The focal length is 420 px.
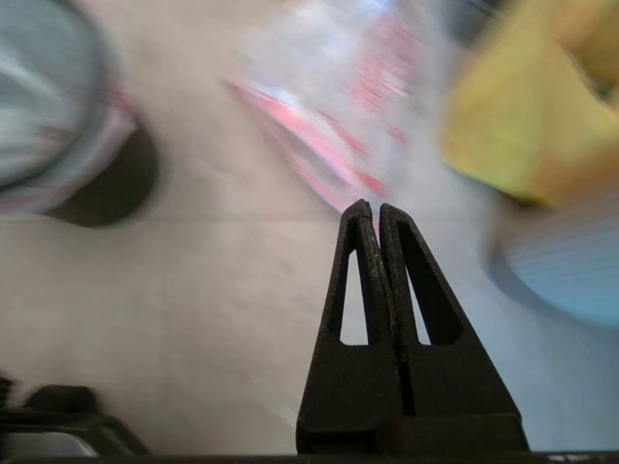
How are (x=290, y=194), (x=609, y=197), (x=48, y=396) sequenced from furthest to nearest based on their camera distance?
(x=290, y=194)
(x=48, y=396)
(x=609, y=197)

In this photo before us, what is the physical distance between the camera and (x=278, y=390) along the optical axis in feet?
2.086

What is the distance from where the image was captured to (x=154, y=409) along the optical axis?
24.76 inches

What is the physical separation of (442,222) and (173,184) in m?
0.451

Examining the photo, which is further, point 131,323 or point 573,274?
point 131,323

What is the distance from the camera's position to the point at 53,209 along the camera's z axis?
53.3cm

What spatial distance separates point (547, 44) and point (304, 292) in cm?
47.4

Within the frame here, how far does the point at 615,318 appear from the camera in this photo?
48.0 centimetres

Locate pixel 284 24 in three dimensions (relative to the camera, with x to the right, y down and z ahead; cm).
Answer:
(-4.0, -34.1, 68.3)

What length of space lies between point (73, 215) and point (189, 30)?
407mm

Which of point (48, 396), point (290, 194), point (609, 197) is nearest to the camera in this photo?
point (609, 197)

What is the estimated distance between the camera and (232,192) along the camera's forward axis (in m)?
0.701

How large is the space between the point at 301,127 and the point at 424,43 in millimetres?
340

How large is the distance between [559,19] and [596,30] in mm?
53

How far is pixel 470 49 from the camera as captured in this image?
729mm

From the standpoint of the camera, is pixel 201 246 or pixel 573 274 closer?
pixel 573 274

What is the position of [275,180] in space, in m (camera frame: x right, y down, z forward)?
(-0.057, -0.087, 0.711)

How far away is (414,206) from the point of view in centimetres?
69.1

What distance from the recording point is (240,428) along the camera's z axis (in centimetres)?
62.3

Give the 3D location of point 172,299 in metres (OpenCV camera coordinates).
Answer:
(-0.212, 0.105, 0.663)

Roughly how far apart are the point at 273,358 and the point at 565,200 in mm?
466

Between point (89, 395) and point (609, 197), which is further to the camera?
point (89, 395)

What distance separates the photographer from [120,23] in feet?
2.507
